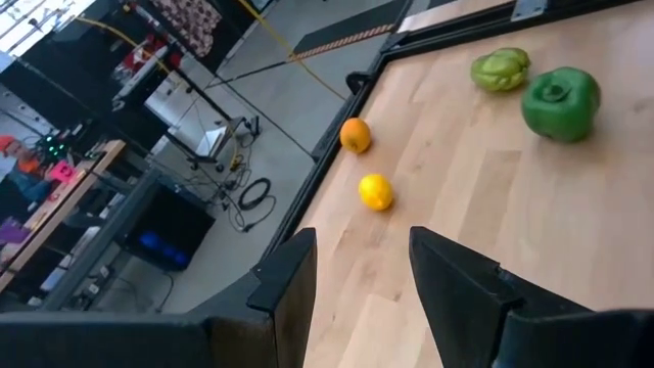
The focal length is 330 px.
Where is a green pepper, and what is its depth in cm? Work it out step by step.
Pixel: (562, 96)
Edges: (549, 137), (571, 67)
Apparent span = √((571 − 549)² + (137 − 67)²) = 73 px
Actual span ≈ 8.2 cm
Depth = focal length × actual span / apparent span = 330 × 8.2 / 73 = 37.1 cm
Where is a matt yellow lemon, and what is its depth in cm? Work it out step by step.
Pixel: (375, 189)
Edges: (362, 178), (388, 204)
Apparent span = √((388 − 362)² + (204 − 178)²) = 37 px
Actual span ≈ 5.8 cm
Depth = focal length × actual span / apparent span = 330 × 5.8 / 37 = 51.7 cm
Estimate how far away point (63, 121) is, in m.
2.738
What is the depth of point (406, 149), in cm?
58.7
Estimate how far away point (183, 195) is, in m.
2.613
